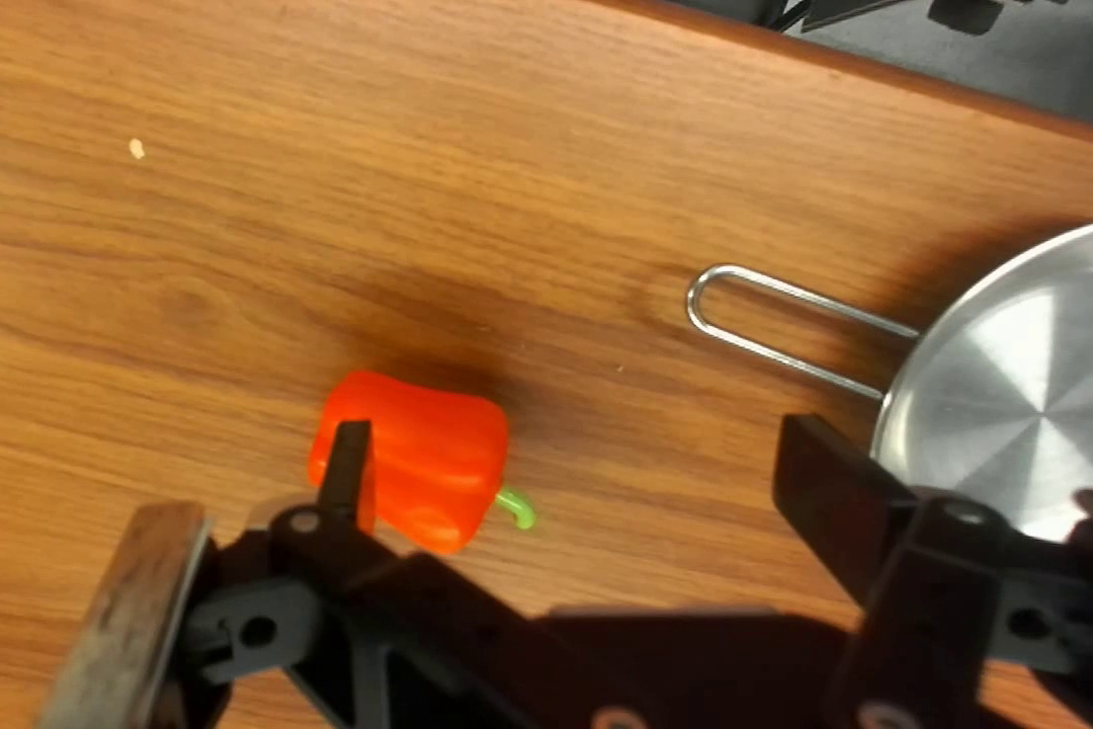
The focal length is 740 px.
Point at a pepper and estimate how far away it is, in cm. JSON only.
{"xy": [438, 428], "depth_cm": 21.3}
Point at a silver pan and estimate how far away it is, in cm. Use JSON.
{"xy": [983, 433], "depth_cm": 25.0}
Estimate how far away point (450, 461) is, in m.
0.209
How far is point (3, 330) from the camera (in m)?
0.247
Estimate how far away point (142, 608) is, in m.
0.094
